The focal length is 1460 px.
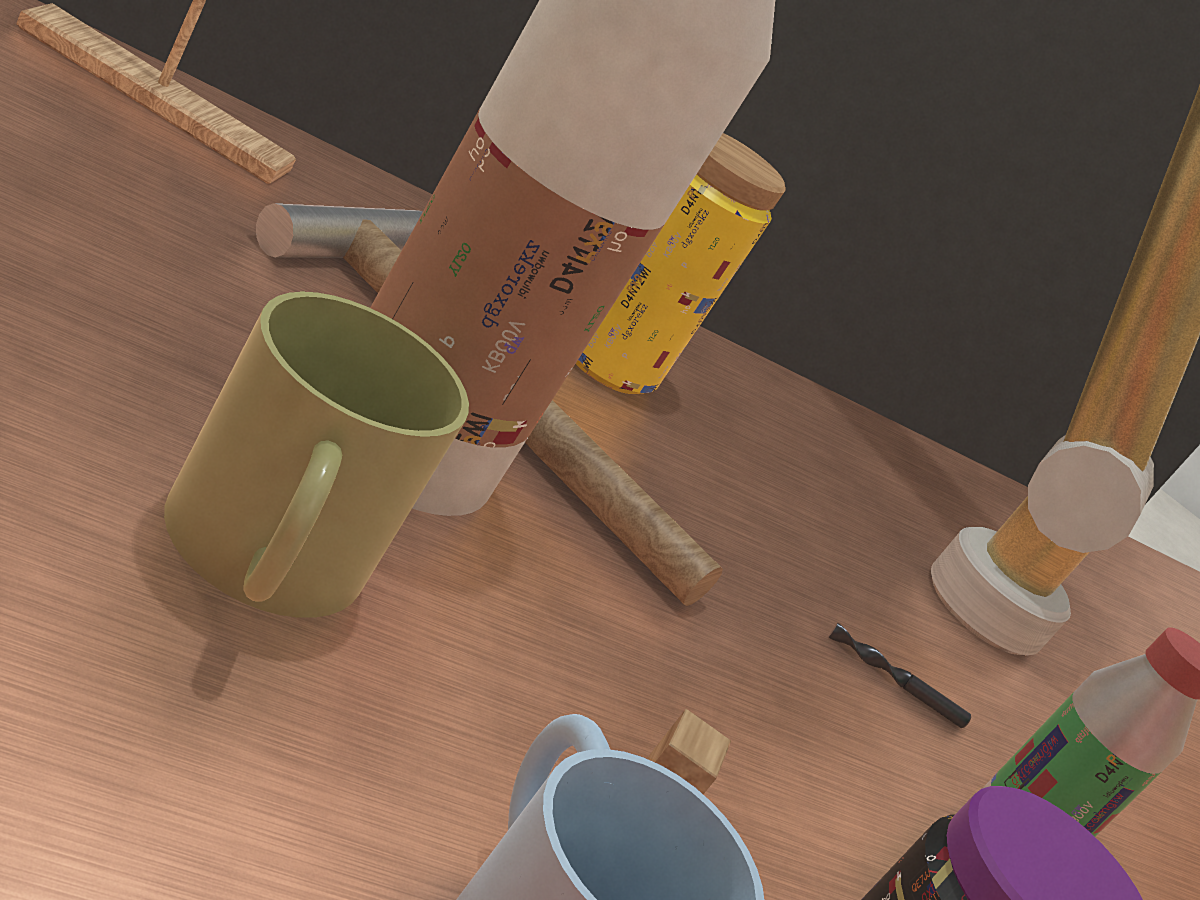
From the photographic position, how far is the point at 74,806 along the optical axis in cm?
41.5

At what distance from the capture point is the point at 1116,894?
45.2cm

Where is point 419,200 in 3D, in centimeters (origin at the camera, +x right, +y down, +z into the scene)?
(-11.2, -15.4, 90.1)

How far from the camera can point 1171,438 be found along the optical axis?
1.40 m

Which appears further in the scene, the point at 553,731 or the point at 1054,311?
the point at 1054,311

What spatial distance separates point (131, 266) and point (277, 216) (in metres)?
0.09

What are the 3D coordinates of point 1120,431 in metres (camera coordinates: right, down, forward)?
(0.280, -0.010, 0.784)

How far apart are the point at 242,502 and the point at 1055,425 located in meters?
1.04

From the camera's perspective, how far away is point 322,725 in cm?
49.4

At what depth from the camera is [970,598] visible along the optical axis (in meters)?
0.82

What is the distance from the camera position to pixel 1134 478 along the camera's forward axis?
776mm

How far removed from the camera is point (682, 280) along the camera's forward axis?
2.597 ft

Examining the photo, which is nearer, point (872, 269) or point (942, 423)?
point (872, 269)

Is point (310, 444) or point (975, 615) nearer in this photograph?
point (310, 444)

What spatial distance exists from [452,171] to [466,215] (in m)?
0.02

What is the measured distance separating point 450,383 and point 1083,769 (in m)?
0.32

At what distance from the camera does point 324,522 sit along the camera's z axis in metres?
0.51
